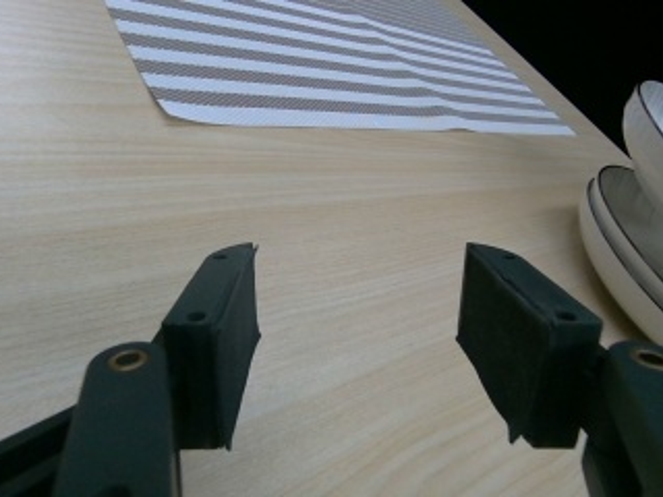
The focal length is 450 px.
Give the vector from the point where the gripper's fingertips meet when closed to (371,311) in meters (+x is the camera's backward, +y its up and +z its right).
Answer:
(-0.077, -0.019, 0.009)

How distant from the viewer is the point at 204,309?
0.073 meters

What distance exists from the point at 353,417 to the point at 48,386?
93 mm

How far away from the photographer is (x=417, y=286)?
0.701 ft

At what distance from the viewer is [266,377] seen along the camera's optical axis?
0.491 ft

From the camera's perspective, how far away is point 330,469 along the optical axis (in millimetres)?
140

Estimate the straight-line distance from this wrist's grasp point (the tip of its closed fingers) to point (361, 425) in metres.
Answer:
0.067

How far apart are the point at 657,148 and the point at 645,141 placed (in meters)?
0.011

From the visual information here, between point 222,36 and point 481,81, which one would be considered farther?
point 481,81

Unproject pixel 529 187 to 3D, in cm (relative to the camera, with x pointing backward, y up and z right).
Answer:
(-34.4, 4.7, 15.1)

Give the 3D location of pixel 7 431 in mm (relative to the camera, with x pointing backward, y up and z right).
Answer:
(-109, -45, -80)

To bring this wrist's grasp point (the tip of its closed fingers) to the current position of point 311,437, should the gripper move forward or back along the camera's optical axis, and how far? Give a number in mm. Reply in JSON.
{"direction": "forward", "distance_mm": 30}

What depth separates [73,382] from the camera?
122mm

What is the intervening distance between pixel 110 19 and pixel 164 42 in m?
0.028

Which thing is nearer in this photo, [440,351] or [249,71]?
[440,351]

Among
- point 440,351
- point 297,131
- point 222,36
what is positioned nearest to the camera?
point 440,351

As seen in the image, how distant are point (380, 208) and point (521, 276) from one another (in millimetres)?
155

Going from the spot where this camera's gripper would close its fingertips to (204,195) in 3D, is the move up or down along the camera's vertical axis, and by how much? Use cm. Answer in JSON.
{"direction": "up", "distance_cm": 2.9}

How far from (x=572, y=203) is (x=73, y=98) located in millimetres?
351

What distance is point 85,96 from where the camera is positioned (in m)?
0.189

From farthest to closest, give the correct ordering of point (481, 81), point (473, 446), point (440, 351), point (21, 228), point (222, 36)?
1. point (481, 81)
2. point (222, 36)
3. point (440, 351)
4. point (473, 446)
5. point (21, 228)

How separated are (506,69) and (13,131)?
0.507m

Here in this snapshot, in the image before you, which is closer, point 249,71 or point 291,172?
point 291,172

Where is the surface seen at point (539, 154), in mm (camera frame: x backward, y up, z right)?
(-399, 83, 184)

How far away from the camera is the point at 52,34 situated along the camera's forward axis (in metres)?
0.204

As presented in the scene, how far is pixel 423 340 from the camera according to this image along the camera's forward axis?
0.193m

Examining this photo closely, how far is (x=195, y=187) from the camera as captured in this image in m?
0.187
